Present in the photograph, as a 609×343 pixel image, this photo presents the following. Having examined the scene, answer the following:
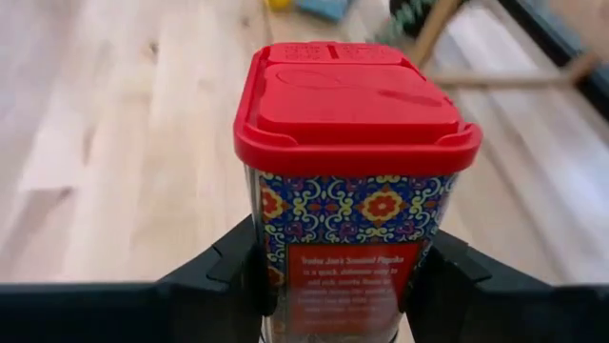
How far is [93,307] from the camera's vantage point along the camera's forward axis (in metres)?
0.034

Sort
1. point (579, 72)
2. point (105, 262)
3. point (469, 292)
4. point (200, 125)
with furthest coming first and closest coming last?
1. point (579, 72)
2. point (200, 125)
3. point (105, 262)
4. point (469, 292)

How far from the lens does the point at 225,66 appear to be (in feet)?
1.124

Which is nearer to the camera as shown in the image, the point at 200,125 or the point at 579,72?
the point at 200,125

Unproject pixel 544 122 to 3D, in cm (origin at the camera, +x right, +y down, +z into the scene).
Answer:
(29.2, -5.7, 36.9)

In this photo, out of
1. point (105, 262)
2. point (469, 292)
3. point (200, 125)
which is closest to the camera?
point (469, 292)

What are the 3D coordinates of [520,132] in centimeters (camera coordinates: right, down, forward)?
(25.0, -4.2, 35.2)

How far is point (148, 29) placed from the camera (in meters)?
0.359

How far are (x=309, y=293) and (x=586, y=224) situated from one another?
35.2 cm

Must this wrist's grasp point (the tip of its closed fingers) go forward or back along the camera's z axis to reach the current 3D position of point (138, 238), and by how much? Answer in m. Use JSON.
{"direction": "forward", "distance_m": 0.119}

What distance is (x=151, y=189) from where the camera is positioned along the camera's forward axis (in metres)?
0.252

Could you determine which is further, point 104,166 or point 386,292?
point 104,166

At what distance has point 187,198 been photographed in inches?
9.90

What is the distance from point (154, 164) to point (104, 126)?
6.5 cm

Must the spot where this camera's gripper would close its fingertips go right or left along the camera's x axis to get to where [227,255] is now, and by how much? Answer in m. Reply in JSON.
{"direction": "left", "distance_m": 0.027}

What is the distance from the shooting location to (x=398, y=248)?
6.7cm

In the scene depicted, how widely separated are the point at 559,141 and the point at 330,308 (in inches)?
15.97

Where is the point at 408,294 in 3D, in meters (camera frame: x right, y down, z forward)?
(0.027, 0.032, 0.079)

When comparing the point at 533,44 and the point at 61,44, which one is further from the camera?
the point at 533,44

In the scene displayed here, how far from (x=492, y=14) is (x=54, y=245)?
63.7 centimetres

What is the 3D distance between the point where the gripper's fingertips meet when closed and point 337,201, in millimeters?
52

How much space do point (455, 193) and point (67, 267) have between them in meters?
0.322

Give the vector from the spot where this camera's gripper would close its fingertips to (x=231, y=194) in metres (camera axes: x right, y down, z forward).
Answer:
(-0.071, 0.003, 0.150)

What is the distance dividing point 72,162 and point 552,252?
1.387 ft

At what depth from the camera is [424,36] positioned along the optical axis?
32.0 cm

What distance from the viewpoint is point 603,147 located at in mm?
359

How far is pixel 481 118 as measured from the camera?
35.6cm
